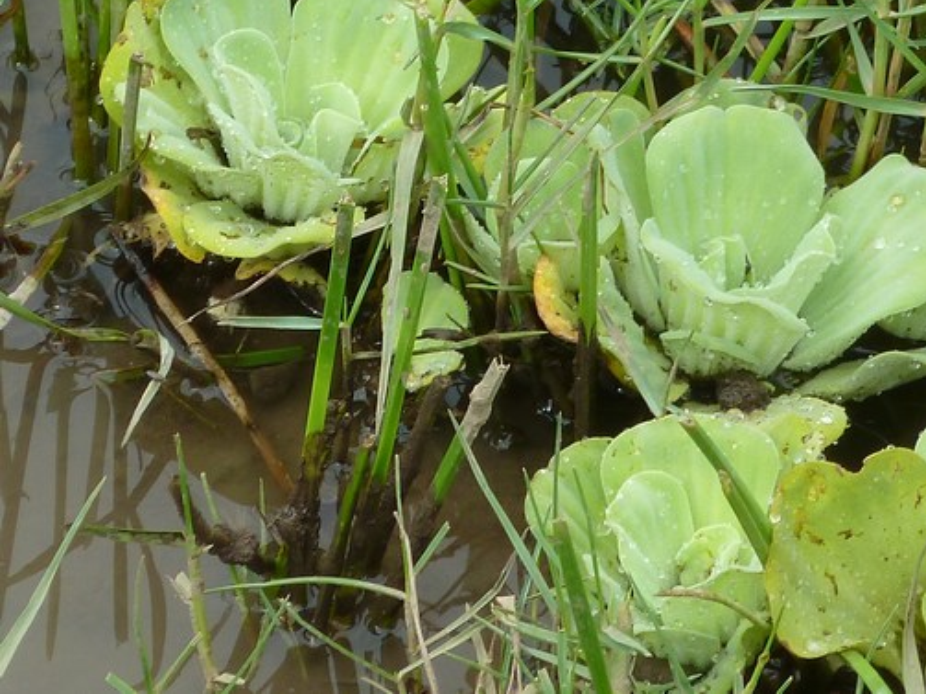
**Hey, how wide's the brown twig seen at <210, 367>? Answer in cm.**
Around 0.5 cm, I'd say.

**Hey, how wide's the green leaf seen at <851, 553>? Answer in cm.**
Around 6.9 cm, I'd say.

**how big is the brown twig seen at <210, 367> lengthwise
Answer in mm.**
I'd guess 110 mm.

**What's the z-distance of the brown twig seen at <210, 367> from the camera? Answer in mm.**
926 mm from the camera.

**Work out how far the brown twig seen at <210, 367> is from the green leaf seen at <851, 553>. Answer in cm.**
It's about 25.1 cm.

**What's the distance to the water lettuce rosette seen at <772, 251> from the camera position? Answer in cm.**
I'd say 92.0 cm.

